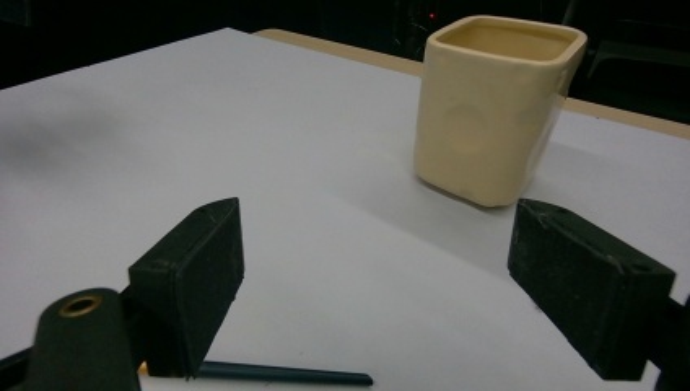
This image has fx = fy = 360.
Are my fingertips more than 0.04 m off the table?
yes

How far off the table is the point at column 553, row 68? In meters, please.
approximately 0.108 m

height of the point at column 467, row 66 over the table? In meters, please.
approximately 0.103 m

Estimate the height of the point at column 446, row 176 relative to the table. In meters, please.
approximately 0.022 m

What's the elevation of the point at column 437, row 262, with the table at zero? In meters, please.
approximately 0.000 m

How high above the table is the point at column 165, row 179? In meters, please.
approximately 0.000 m

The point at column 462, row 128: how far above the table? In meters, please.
approximately 0.064 m

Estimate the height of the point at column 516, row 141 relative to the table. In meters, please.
approximately 0.063 m

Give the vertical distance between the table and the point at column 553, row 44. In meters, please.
approximately 0.101 m

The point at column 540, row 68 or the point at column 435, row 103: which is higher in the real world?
the point at column 540, row 68

